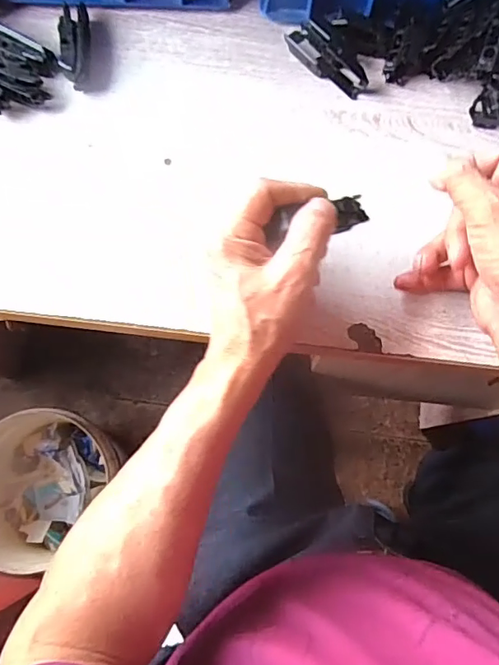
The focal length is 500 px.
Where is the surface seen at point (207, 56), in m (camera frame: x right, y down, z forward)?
(-0.036, -0.237, 0.428)

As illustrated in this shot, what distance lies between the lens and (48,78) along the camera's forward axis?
0.411 m

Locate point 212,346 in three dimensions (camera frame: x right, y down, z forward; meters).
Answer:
(-0.023, 0.008, 0.312)

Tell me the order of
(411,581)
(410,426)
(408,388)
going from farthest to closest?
1. (410,426)
2. (408,388)
3. (411,581)

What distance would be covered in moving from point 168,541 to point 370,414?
0.921 m

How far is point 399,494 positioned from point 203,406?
34.05 inches

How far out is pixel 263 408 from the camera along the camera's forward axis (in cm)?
55.7

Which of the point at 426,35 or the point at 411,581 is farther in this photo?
the point at 426,35

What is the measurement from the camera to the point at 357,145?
41.0 centimetres

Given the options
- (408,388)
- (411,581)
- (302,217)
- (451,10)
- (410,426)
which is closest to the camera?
(302,217)

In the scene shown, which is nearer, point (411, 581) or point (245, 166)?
point (411, 581)

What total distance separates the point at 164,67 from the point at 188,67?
0.021 meters

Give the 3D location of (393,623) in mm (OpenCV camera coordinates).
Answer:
(91, 185, 319)

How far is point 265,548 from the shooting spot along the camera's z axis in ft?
1.505

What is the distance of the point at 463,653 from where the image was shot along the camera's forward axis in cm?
29.8

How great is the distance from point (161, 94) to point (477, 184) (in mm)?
268

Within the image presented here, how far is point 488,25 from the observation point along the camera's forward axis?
374 millimetres

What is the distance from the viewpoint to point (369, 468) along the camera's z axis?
1093 millimetres

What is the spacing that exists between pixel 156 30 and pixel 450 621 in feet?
1.666

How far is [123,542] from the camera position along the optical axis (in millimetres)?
307

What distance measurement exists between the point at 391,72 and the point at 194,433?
0.334m

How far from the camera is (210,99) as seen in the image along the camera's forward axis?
41.8 centimetres
